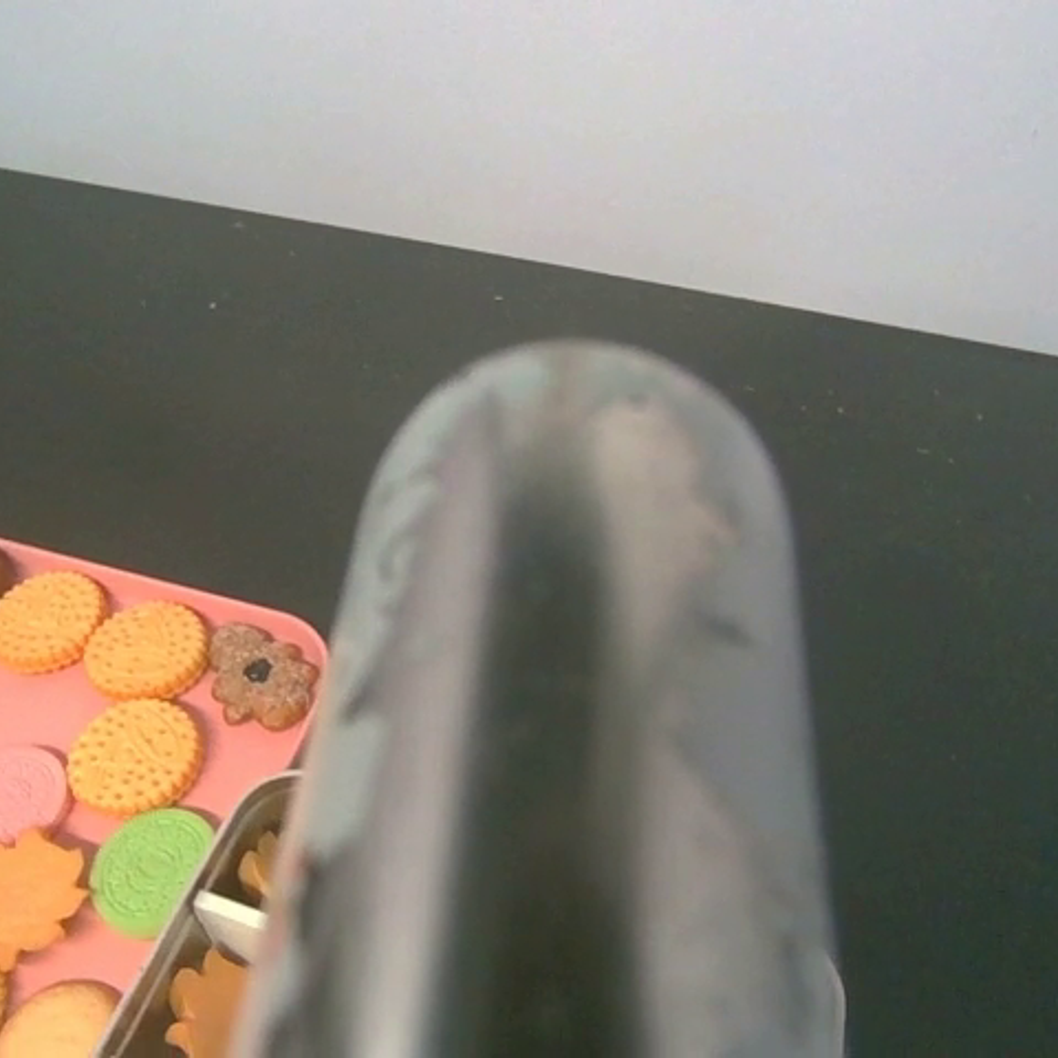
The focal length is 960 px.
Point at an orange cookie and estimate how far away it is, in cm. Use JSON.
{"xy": [47, 616], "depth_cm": 39.0}
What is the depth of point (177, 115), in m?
0.639
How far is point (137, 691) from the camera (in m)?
0.366
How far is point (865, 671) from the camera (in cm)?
38.6
